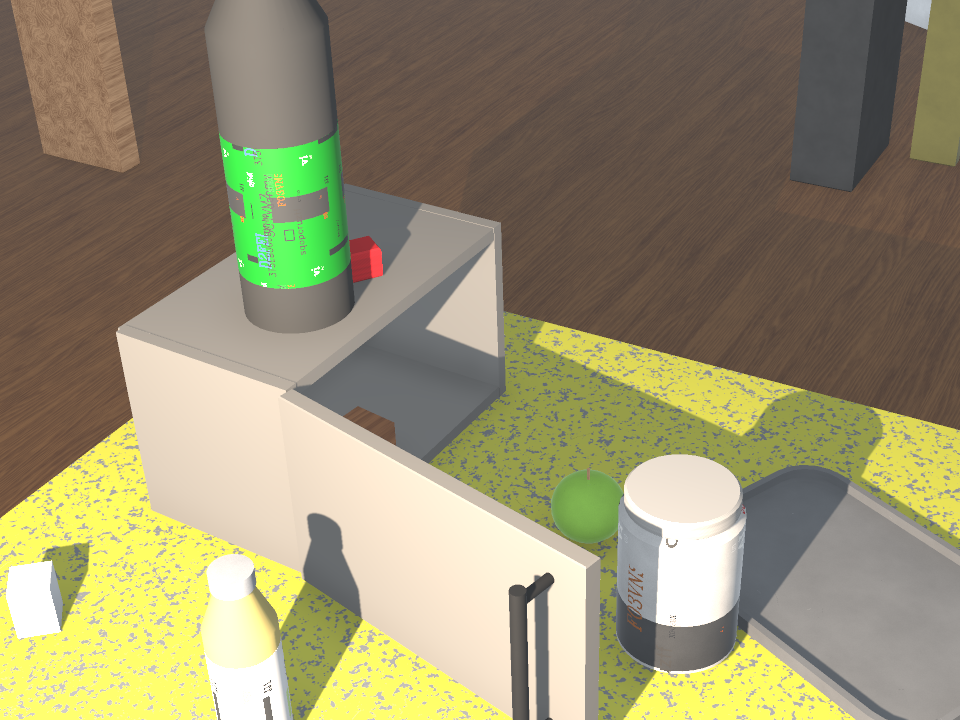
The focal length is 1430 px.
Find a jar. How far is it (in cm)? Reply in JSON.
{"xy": [679, 563], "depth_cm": 96.5}
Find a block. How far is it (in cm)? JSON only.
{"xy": [34, 599], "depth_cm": 106.5}
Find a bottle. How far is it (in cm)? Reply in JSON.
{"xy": [243, 645], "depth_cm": 91.1}
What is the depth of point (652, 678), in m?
1.025
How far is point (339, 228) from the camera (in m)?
1.084
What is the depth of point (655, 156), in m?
3.670
